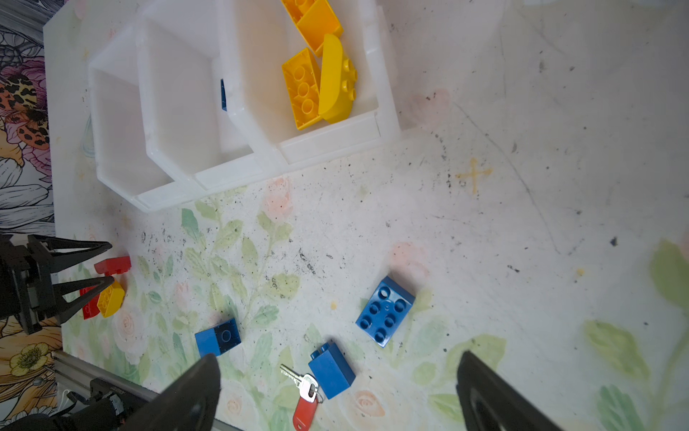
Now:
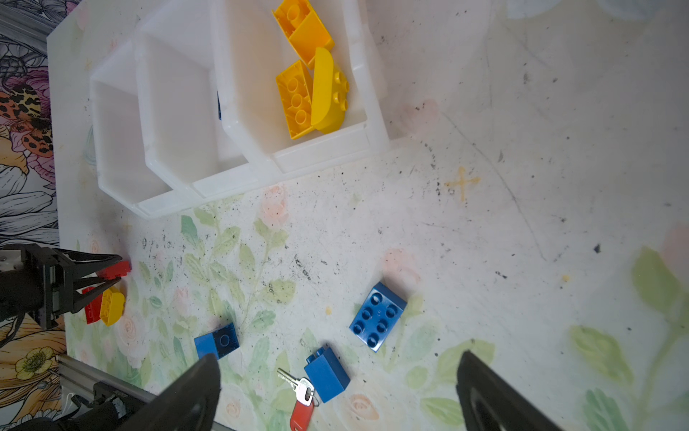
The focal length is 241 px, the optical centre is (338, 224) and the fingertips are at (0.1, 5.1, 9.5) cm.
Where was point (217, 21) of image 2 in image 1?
[223, 4]
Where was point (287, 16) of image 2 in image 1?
[295, 2]
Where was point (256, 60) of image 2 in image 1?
[262, 46]
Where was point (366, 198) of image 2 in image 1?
[374, 190]
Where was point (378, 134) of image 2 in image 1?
[389, 123]
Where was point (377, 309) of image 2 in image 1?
[385, 303]
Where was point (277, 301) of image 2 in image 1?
[280, 295]
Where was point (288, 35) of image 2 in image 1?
[295, 21]
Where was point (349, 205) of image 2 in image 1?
[356, 198]
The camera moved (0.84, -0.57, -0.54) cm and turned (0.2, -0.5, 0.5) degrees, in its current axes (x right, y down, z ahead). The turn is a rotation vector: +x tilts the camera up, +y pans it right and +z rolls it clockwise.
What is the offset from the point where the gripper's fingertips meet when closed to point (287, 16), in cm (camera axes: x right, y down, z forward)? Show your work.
Match in image 1: (295, 2)
Lens distortion: small, but non-square pixels can throw off triangulation
Depth ~ 21.4 cm
Right of the camera ~ -4.5 cm
Down from the camera ~ -17.2 cm
From the fingertips = (right, down, depth) - fingertips = (-4.5, -17.2, 21.4) - (0.1, 5.1, 9.5) = (-4.6, -22.3, 11.9) cm
Is that point where the fingertips would close? no
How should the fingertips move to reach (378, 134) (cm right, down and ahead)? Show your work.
Match in image 1: (389, 123)
Lens distortion: small
Corrected for the turn = (389, 123) rotated by (-0.2, 0.5, -0.5) degrees = (390, 123)
Parallax in x = 390 - 378 = 12 px
Pixels from centre = 390 - 338 = 52 px
Depth = (focal length * move right - pixels from centre * move ahead) / parallax = (241 * 0.84 - 52 * (-0.54)) / 12 = (202.44 - (-28.08)) / 12 = 230.52 / 12 = 19.2 cm
Right of the camera ~ 3.2 cm
Down from the camera ~ -6.7 cm
From the fingertips = (right, down, depth) - fingertips = (3.2, -6.7, 19.2) - (0.1, 5.1, 9.5) = (3.1, -11.8, 9.7) cm
Is that point where the fingertips would close? no
